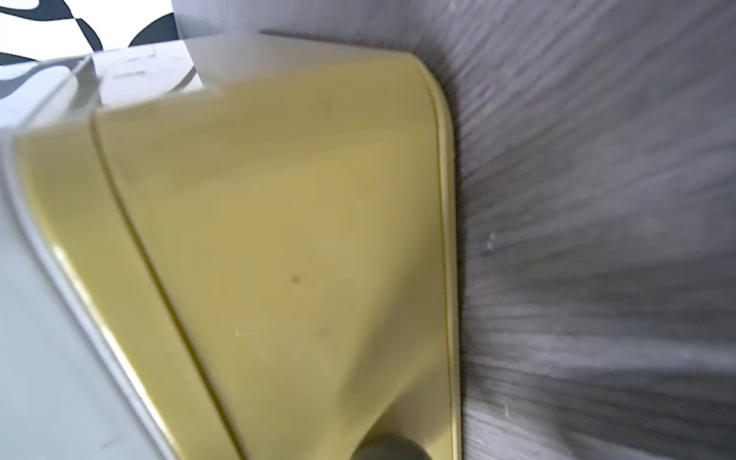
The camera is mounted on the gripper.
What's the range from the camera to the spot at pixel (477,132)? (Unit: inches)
3.3 in
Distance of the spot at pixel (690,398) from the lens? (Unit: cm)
5.5 cm
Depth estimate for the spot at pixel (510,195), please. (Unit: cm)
8.0 cm
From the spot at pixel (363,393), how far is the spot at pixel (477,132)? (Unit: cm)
6.4 cm
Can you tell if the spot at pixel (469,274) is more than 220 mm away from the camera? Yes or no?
no
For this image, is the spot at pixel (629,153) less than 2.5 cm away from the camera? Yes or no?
no
